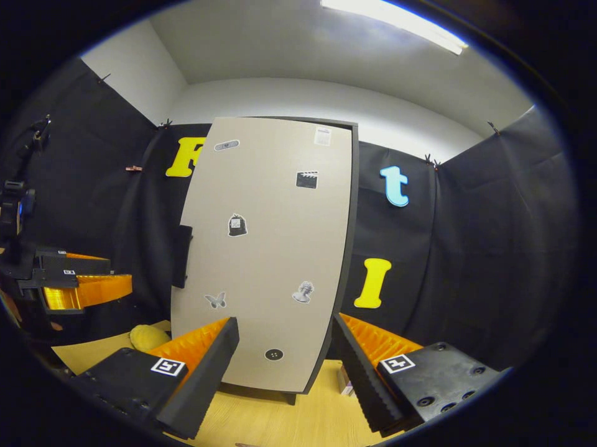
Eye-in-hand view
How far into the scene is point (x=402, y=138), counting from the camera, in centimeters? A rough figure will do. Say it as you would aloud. one hundred two centimetres
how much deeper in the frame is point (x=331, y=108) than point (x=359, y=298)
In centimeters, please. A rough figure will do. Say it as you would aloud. twenty-five centimetres
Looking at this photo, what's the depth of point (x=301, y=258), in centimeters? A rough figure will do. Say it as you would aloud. thirty-four centimetres
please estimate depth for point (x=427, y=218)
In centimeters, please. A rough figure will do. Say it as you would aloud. eighty-seven centimetres
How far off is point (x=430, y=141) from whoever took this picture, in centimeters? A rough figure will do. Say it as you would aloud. one hundred three centimetres
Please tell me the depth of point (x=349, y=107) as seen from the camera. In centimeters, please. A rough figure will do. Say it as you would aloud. one hundred nine centimetres
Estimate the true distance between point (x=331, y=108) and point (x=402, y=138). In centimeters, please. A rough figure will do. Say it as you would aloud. fifty centimetres
